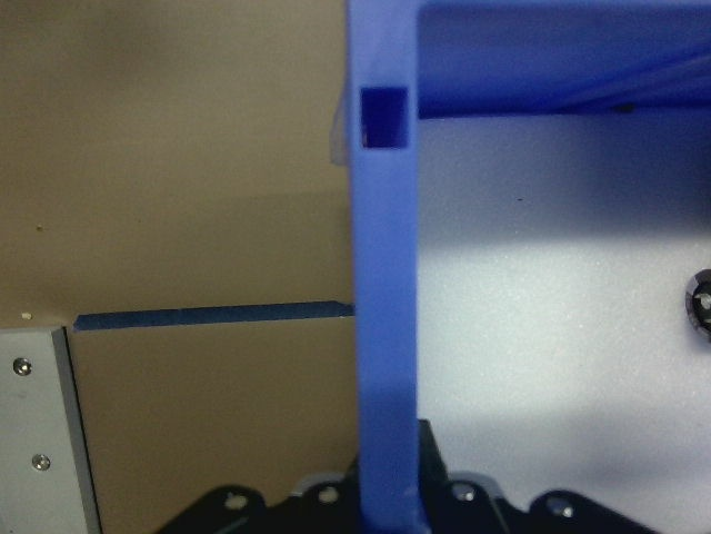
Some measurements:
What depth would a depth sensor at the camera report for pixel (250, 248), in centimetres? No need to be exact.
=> 29
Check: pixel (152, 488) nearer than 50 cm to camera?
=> yes
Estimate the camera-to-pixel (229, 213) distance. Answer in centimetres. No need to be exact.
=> 29
